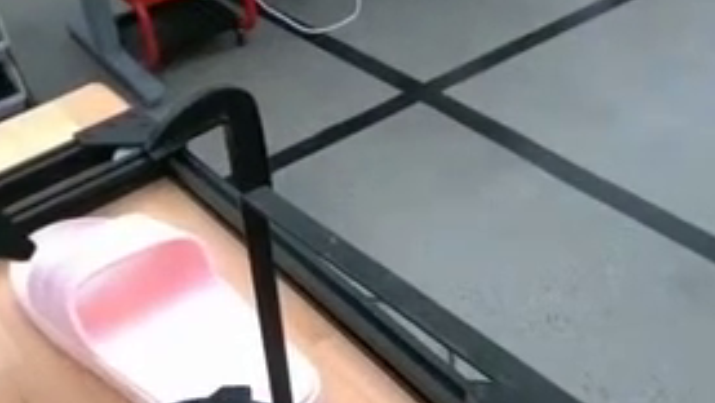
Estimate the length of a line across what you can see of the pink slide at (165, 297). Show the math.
Actual size ~ 10.0 cm
Opposite edges: (105, 378), (203, 248)
Apparent size = sqrt((203 - 105)**2 + (378 - 248)**2) = 163 px
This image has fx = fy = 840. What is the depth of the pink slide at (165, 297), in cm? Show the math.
Distance = focal length * actual size / apparent size = 840 * 10.0 / 163 = 51.5 cm
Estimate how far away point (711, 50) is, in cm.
230.1
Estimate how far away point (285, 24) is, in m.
2.757
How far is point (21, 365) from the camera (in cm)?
51.5
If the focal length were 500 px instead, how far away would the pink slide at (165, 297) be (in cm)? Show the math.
Distance = focal length * actual size / apparent size = 500 * 10.0 / 163 = 30.7 cm
